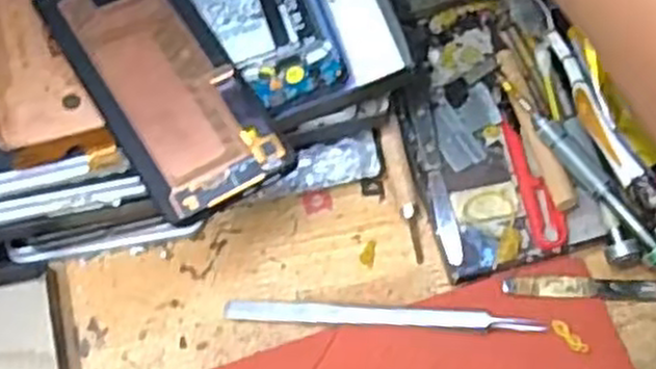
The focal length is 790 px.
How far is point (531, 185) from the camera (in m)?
0.421
